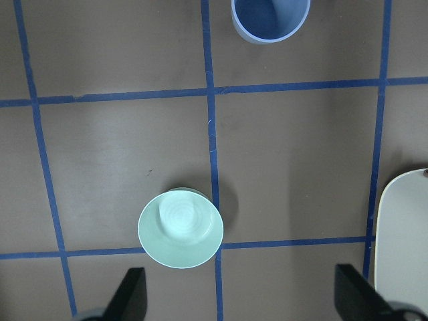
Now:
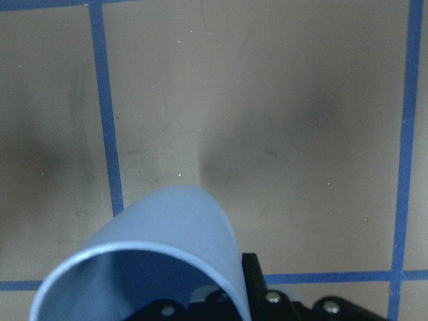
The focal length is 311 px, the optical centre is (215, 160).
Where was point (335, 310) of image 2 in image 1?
on the gripper
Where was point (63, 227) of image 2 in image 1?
[170, 51]
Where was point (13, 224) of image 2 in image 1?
[136, 50]
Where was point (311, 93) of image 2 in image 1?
out of view
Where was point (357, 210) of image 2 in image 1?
[358, 35]
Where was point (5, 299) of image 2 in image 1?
[126, 107]
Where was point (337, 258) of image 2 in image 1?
[345, 69]
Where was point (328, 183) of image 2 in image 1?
[341, 16]
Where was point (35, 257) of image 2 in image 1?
[149, 74]
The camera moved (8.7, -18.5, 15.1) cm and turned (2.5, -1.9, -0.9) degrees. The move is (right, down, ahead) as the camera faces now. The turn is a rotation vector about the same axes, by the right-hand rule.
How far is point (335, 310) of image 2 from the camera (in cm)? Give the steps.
Same point in image 1: it moves with the camera, so can't triangulate
Depth by eye: about 10.2 cm
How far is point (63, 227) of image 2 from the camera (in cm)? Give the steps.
Same point in image 1: (170, 51)
Lens distortion: small
With the camera's turn undone = (170, 51) rotated by (-2.5, 1.9, 0.9) degrees = (183, 66)
Parallax in y = 66 - 227 = -161 px
Pixels from centre = 66 - 160 = -94 px
Depth = (focal length * move down - pixels from centre * move ahead) / parallax = (311 * (-18.5) - (-94) * 15.1) / (-161) = (-5753.5 - (-1419.4)) / (-161) = -4334.1 / (-161) = 26.9 cm
